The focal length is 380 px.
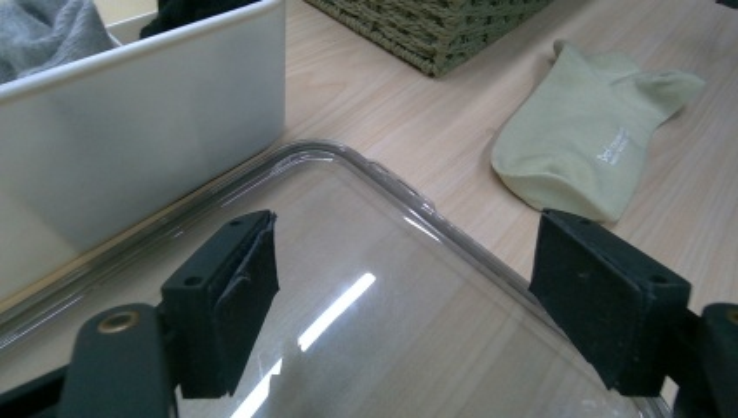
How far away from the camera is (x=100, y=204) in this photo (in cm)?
13.4

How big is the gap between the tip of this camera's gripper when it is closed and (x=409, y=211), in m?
0.068

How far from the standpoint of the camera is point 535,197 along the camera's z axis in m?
0.189

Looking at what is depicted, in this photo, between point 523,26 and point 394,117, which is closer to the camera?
point 394,117

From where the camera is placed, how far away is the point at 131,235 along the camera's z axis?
0.501 feet

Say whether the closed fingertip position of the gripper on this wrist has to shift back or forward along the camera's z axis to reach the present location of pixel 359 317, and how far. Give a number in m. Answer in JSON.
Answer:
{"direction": "forward", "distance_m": 0.035}

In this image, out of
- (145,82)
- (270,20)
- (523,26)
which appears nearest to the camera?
(145,82)

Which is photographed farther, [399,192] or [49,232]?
[399,192]

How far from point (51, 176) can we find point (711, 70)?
0.420 m

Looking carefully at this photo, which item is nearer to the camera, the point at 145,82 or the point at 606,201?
the point at 145,82

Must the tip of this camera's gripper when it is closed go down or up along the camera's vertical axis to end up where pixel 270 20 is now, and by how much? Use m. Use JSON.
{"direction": "up", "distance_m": 0.076}

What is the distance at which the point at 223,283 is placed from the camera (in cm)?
7.2

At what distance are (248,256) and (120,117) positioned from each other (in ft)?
0.243

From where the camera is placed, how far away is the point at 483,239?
17.6 centimetres

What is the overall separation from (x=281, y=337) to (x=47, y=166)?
0.092 metres

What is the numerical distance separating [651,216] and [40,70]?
25.9 cm

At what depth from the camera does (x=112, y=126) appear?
0.118 m

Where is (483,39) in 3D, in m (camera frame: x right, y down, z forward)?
(0.080, -0.118, 0.262)

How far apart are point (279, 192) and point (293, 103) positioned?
66mm

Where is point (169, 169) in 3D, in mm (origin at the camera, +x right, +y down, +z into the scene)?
(-78, -15, 148)

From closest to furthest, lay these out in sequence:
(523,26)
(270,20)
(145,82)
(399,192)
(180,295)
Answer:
(180,295) → (145,82) → (270,20) → (399,192) → (523,26)

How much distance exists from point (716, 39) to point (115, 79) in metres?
0.448

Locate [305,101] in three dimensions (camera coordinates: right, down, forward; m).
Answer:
(-0.036, -0.062, 0.219)

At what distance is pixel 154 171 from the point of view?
0.143 meters

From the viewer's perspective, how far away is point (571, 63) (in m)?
0.259

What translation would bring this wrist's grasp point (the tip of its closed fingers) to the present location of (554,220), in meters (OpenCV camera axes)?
(0.033, -0.004, -0.024)

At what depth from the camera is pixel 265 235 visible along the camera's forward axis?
93mm
